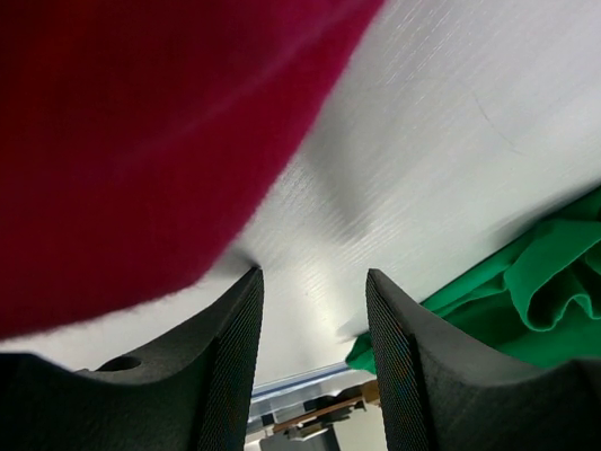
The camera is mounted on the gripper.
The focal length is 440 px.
camera-nearest of the spot at pixel column 231, row 270 and the spot at pixel column 290, row 186 ... the spot at pixel column 290, row 186
the spot at pixel column 516, row 50 distance from viewpoint ... 8.2 cm
Distance (the spot at pixel column 276, row 130, the spot at pixel column 516, row 50) ... 4.9 cm
farther from camera (the spot at pixel column 276, row 130 vs the spot at pixel column 497, row 175) ... the spot at pixel column 497, row 175
camera-to-spot at pixel column 369, row 81 distance ... 7.8 cm
